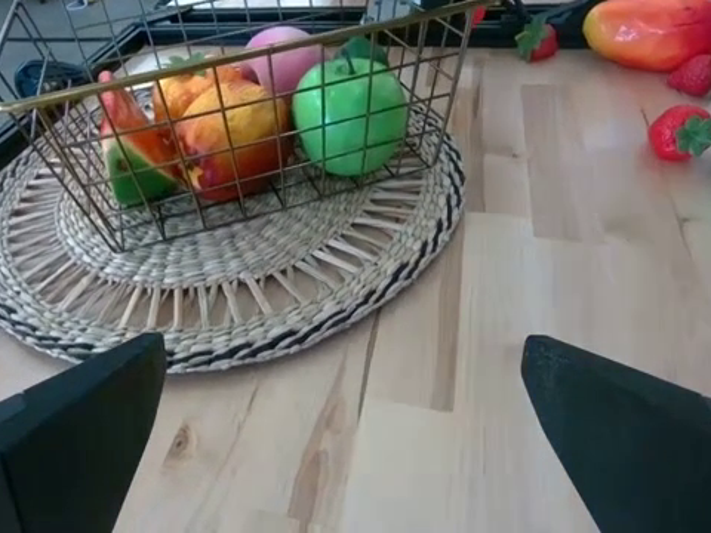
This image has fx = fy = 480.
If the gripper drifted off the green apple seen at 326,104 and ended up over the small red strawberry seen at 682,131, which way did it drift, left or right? right
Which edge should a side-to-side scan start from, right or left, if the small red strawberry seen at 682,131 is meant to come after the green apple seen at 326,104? left
